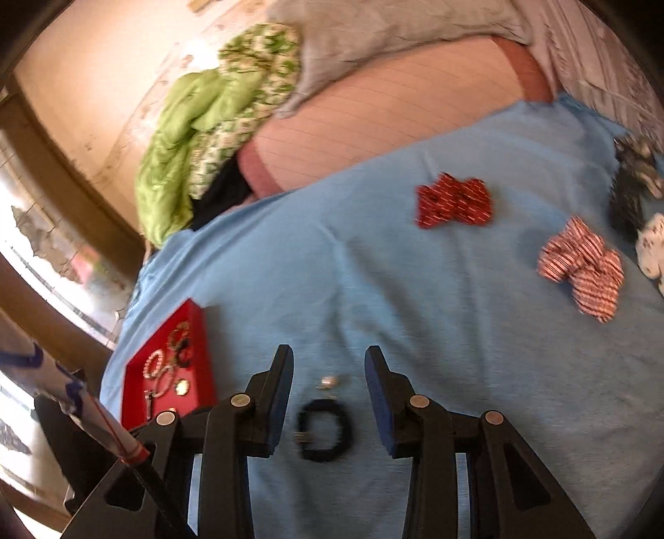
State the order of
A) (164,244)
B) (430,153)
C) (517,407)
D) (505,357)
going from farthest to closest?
(164,244)
(430,153)
(505,357)
(517,407)

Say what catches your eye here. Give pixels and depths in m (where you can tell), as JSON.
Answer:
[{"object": "red checked bow", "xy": [585, 270]}, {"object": "pink mattress", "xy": [390, 112], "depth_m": 0.419}, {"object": "red dotted bow", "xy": [455, 205], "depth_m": 0.232}]

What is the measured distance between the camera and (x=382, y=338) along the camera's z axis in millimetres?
220

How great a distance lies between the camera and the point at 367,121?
0.441m

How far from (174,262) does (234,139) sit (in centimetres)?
36.3

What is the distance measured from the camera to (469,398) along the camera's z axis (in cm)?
14.9

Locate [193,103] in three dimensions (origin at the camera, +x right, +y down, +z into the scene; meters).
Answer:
(-0.359, -0.489, 0.480)

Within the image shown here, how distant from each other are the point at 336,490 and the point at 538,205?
1.106 ft

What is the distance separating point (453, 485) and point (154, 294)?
2.395 ft

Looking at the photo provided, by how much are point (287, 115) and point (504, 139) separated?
44.5cm

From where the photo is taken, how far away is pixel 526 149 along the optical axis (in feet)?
0.810

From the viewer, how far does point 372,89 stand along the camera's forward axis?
401 mm

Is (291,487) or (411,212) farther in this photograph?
(411,212)

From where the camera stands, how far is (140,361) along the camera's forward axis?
0.407 metres

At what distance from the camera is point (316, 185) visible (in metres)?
0.514

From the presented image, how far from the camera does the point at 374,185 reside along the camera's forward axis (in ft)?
1.278

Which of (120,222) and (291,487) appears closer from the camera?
(291,487)

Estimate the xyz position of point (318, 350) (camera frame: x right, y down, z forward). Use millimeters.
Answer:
(-9, 64, 248)
